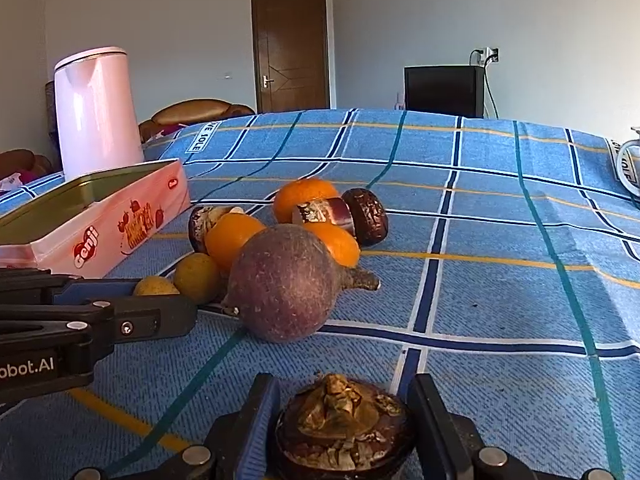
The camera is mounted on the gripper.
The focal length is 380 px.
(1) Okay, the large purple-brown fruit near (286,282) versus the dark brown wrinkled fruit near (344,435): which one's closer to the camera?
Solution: The dark brown wrinkled fruit
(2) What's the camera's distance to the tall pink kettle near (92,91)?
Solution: 39 cm
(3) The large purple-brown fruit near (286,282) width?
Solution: 4 cm
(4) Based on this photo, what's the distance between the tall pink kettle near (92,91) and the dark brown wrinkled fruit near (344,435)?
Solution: 55 cm
